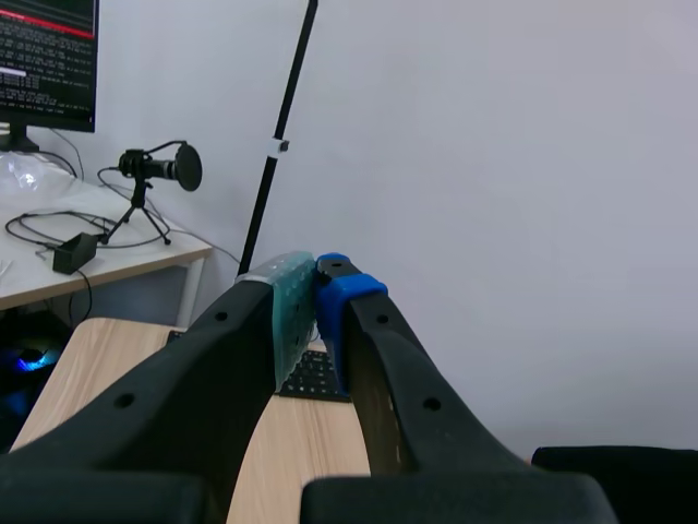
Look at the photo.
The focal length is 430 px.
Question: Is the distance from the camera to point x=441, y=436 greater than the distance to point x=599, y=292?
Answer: No.

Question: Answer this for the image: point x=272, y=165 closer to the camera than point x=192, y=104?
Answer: Yes.

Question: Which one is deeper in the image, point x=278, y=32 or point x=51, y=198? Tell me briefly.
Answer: Depth comparison of point x=51, y=198 and point x=278, y=32: the farther is point x=51, y=198.

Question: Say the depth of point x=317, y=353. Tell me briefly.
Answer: Point x=317, y=353 appears at a camera distance of 79.9 cm.

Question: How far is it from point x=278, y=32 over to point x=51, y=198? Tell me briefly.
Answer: Between point x=278, y=32 and point x=51, y=198, the distance is 67.0 cm.

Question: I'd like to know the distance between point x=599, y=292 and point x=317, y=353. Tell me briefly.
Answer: Point x=317, y=353 lies at a distance from point x=599, y=292 of about 49.7 cm.

